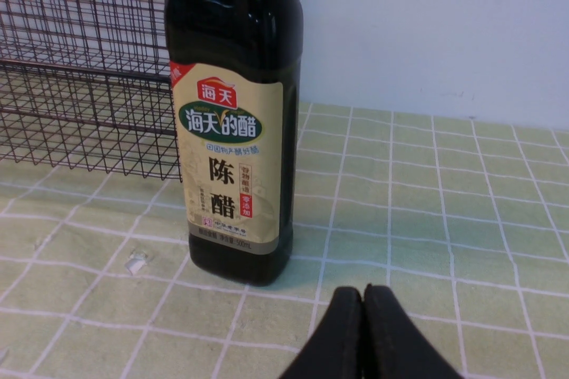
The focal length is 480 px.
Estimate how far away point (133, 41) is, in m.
0.556
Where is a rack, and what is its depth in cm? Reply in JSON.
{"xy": [64, 129], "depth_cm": 48.0}
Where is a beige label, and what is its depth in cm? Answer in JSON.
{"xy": [228, 107], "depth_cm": 25.7}
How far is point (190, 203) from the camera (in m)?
0.310
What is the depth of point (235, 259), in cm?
32.6
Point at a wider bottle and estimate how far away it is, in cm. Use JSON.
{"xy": [233, 37], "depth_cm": 23.3}
